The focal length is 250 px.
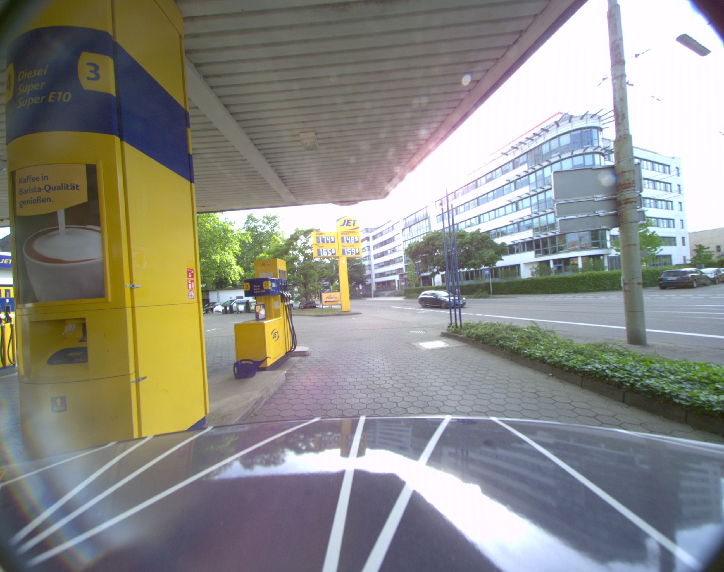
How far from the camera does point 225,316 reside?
25274 millimetres

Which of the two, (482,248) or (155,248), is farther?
(482,248)

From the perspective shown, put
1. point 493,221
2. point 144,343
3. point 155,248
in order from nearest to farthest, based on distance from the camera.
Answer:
point 144,343 < point 155,248 < point 493,221

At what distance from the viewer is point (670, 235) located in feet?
142

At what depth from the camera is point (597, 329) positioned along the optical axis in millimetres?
9014

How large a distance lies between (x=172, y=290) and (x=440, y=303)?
64.4 ft

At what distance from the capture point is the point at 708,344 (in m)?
6.46

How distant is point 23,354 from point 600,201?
9.70m

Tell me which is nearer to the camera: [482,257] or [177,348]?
[177,348]

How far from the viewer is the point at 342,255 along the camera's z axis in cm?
2083

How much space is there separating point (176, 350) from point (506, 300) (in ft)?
84.8

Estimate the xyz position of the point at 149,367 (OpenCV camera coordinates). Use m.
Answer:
(-1.79, 0.66, 2.13)

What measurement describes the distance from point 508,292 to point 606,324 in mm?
22591

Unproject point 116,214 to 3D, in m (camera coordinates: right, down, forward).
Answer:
(-1.91, -0.58, 1.96)

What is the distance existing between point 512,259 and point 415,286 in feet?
55.7

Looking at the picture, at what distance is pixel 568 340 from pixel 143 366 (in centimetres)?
980

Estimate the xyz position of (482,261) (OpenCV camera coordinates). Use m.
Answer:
(13.76, -3.17, 29.30)

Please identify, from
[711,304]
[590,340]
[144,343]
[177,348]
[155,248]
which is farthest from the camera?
[711,304]

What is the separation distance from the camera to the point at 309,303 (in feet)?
93.6

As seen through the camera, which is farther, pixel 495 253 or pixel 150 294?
pixel 495 253

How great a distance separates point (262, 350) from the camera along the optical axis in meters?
4.60

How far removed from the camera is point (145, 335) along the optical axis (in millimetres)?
2123

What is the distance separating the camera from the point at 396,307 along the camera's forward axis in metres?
25.2
